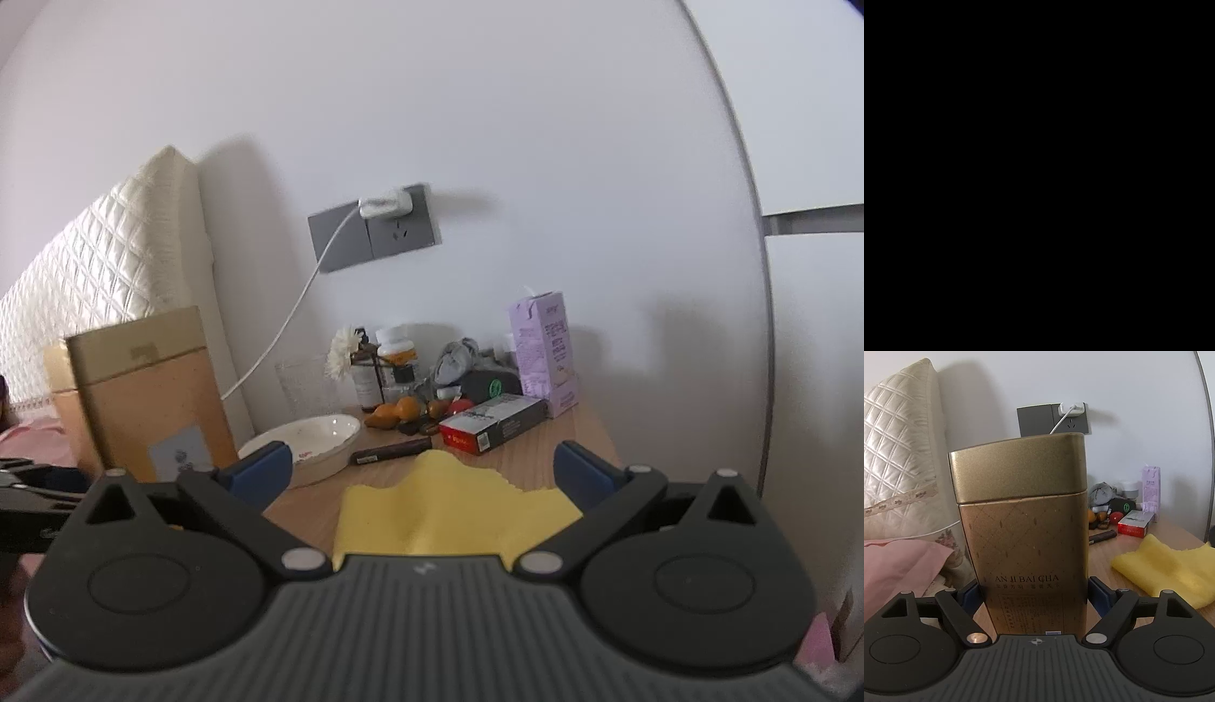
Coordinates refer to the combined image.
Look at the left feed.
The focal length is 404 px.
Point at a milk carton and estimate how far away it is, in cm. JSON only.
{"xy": [543, 351], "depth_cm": 36.6}
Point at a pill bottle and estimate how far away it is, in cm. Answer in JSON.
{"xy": [397, 346], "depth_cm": 50.5}
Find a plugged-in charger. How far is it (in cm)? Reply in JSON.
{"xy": [386, 203], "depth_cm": 45.0}
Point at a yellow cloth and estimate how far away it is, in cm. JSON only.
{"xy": [448, 512], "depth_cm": 20.4}
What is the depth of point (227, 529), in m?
0.061
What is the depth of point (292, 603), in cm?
4.5
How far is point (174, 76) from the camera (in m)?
0.524
